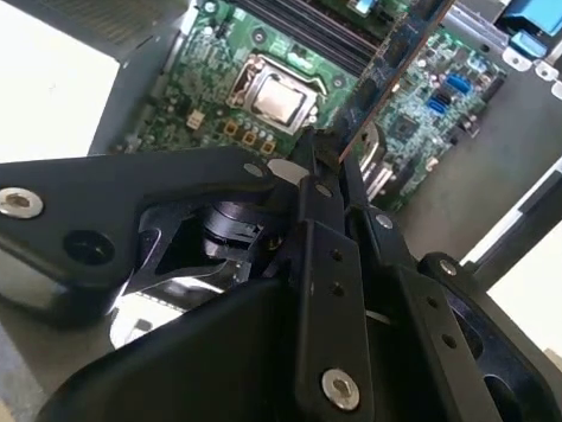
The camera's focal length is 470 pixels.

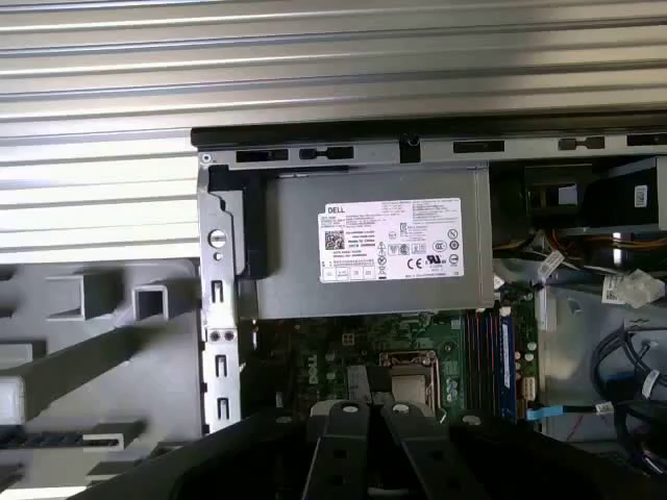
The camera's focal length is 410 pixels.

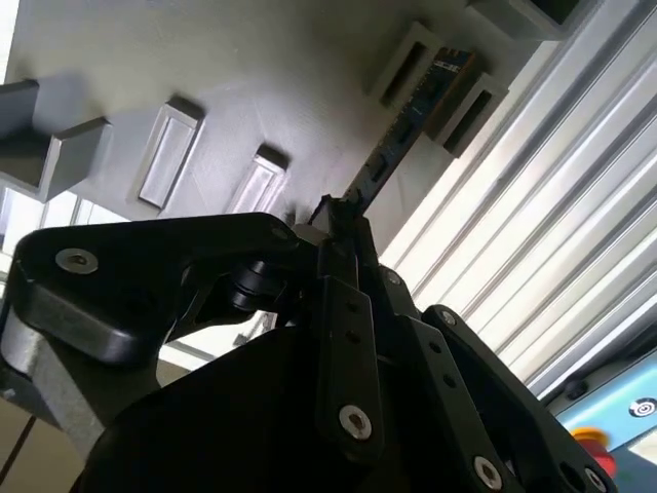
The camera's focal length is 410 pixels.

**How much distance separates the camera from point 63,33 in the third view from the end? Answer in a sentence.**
Point 63,33 in the third view from the end is at a depth of 24.0 cm.

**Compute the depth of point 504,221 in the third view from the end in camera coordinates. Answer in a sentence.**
Point 504,221 in the third view from the end is at a depth of 27.7 cm.

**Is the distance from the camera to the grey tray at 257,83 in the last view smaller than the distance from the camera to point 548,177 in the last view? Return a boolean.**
true

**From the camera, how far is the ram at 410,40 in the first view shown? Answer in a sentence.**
The ram at 410,40 in the first view shown lies at roughly 13.8 cm from the camera.

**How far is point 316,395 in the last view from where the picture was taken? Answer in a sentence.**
The camera sees point 316,395 in the last view at a depth of 6.4 cm.

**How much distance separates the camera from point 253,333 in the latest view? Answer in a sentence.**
The camera sees point 253,333 in the latest view at a depth of 27.4 cm.

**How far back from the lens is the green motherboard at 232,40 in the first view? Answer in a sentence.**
The distance from the camera to the green motherboard at 232,40 in the first view is 37.5 cm.

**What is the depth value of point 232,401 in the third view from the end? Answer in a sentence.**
The picture puts point 232,401 in the third view from the end at a depth of 6.4 cm.

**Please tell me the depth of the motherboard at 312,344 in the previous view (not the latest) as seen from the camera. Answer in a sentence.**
From the lens, the motherboard at 312,344 in the previous view (not the latest) is about 36.7 cm away.

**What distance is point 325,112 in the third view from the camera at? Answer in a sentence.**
Seen from the camera, point 325,112 in the third view lies at a depth of 19.7 cm.

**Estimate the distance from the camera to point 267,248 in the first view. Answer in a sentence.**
The camera depth at point 267,248 in the first view is 11.4 cm.

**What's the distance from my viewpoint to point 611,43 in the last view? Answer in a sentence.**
Measured from the camera, point 611,43 in the last view is 19.1 cm away.

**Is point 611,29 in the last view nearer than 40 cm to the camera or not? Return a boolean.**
true

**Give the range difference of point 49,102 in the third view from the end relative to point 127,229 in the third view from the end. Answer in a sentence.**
Seen from the camera, point 49,102 in the third view from the end lies further off than point 127,229 in the third view from the end by about 18.5 cm.

